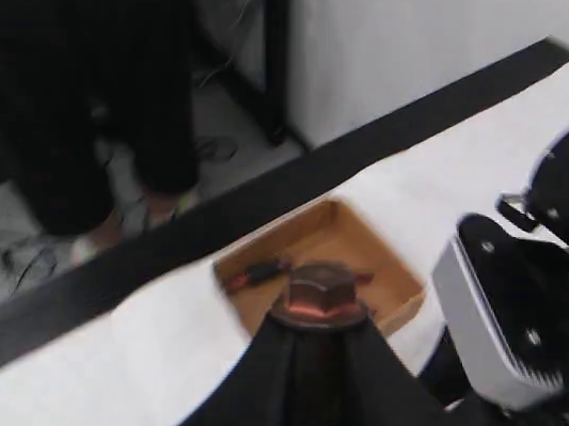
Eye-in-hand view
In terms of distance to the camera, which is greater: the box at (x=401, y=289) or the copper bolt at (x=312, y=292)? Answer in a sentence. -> The box is further away.
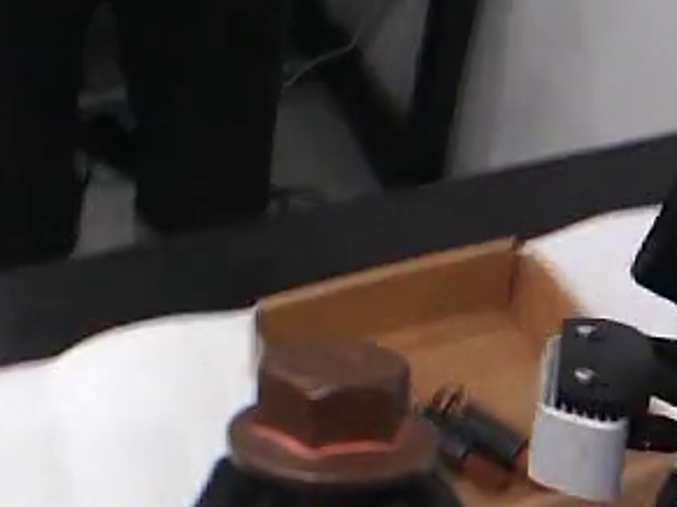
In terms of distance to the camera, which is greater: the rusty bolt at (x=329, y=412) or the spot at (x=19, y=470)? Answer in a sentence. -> The spot at (x=19, y=470) is further away.
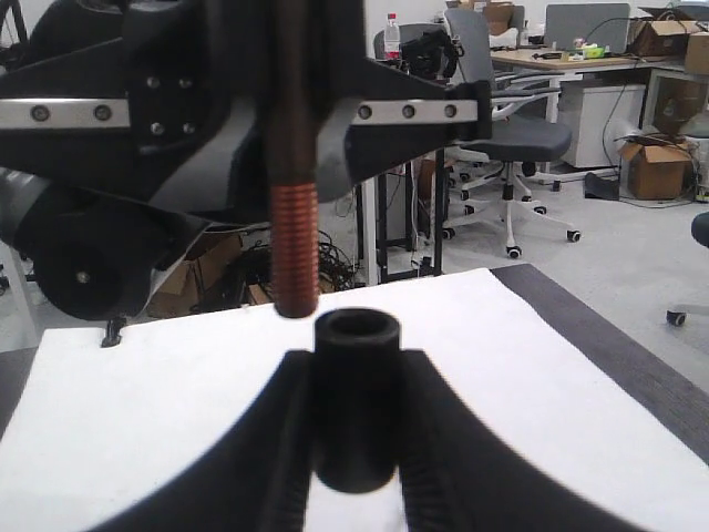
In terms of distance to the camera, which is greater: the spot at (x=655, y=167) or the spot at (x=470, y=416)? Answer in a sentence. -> The spot at (x=655, y=167) is further away.
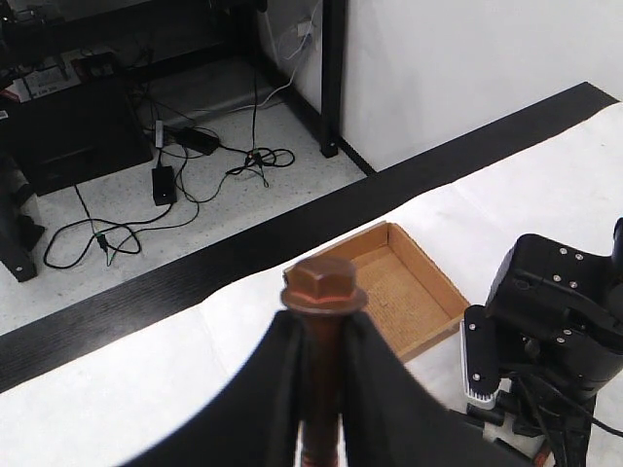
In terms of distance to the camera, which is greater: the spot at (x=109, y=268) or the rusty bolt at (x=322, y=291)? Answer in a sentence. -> The spot at (x=109, y=268) is further away.
